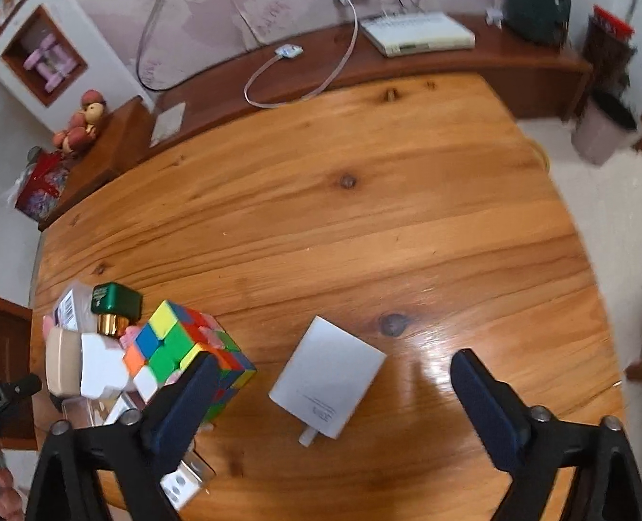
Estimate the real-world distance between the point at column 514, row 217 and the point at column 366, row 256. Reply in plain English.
The distance from the point at column 514, row 217 to the point at column 366, row 256 is 4.5 inches.
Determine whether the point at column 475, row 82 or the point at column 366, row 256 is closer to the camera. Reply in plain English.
Between the point at column 475, row 82 and the point at column 366, row 256, the one closer to the camera is the point at column 366, row 256.
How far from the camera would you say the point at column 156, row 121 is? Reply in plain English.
Measured from the camera, the point at column 156, row 121 is 33.6 inches away.
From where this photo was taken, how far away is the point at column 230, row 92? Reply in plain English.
The distance from the camera to the point at column 230, row 92 comes out to 31.2 inches.
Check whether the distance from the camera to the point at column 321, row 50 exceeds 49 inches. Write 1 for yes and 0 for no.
0
